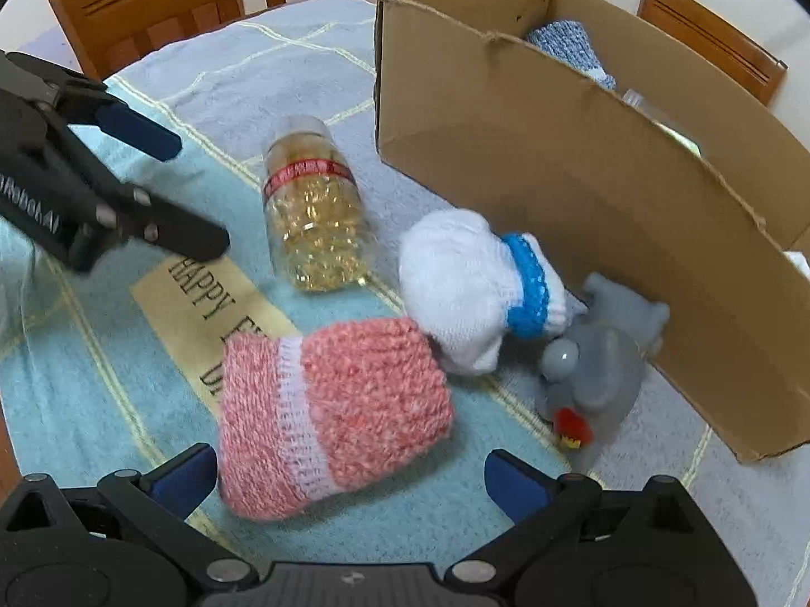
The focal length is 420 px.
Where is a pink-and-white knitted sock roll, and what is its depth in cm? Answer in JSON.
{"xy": [324, 413], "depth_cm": 13.1}
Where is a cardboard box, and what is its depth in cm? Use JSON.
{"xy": [495, 125], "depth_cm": 14.9}
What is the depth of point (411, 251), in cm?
16.3
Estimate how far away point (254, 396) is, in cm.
13.4
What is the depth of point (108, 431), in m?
0.16
